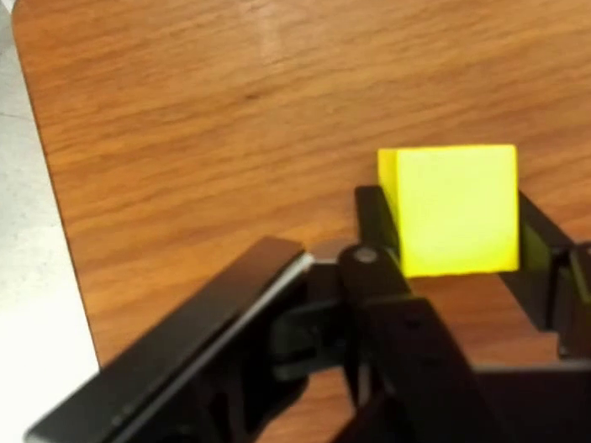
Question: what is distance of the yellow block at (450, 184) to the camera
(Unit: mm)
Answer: 151 millimetres

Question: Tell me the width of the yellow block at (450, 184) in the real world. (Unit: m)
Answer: 0.031 metres

